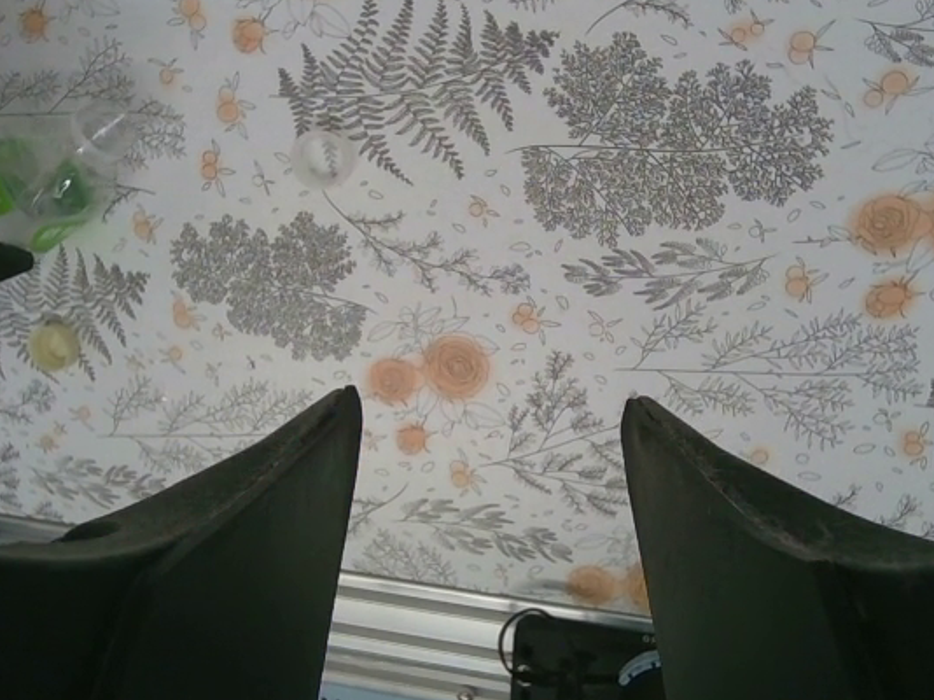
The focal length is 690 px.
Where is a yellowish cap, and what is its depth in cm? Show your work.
Location: (53, 343)
Edges: (42, 323), (63, 366)
Size in the image = √((63 - 42)² + (366 - 323)²) = 48 px
True size ≈ 3.1 cm
Distance = focal length × true size / size in the image = 690 × 3.1 / 48 = 44.6 cm
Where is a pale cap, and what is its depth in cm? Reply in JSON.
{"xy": [322, 158], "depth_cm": 39.2}
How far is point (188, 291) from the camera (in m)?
0.43
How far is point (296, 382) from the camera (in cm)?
42.9
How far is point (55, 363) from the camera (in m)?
0.46
